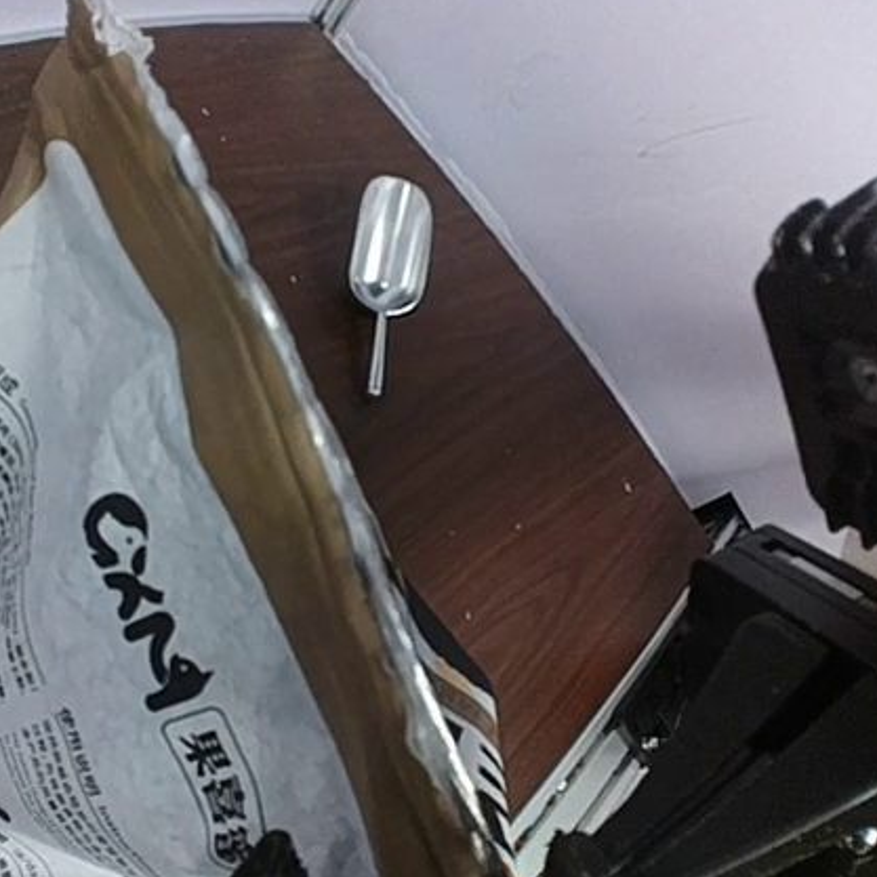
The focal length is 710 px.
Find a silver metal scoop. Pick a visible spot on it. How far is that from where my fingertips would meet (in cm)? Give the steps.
Where the fingertips would meet: pixel (428, 866), depth ≈ 9.3 cm
Silver metal scoop: pixel (390, 255), depth ≈ 48.3 cm
Ahead = object depth - fingertip depth = 48.3 - 9.3 = 39.0 cm
Right of the fingertips ≈ -2.3 cm
Down from the fingertips ≈ -22.5 cm
Distance = sqrt(ahead^2 + right^2 + down^2) = sqrt(39.0^2 + (-2.3)^2 + (-22.5)^2) = 45.1 cm
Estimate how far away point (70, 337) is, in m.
0.133
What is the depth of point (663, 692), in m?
0.515
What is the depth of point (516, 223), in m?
0.696
